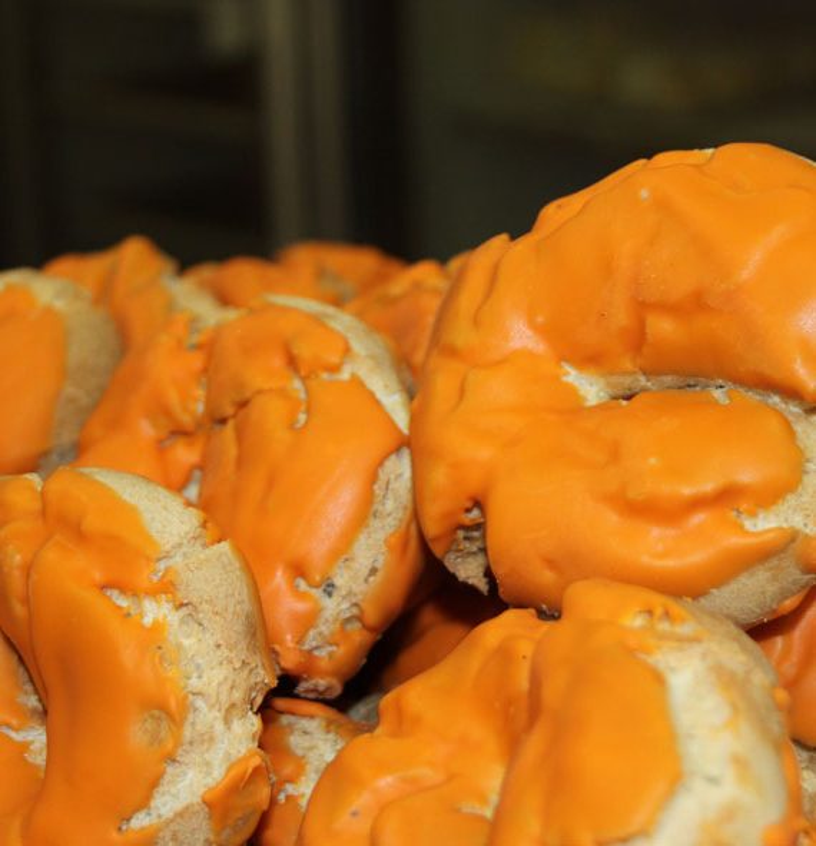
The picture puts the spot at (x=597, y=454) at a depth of 39.8 cm.
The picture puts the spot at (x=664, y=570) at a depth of 38.8 cm.
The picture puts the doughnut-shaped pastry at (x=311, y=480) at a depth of 43.1 cm.
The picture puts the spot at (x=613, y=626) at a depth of 36.9 cm.
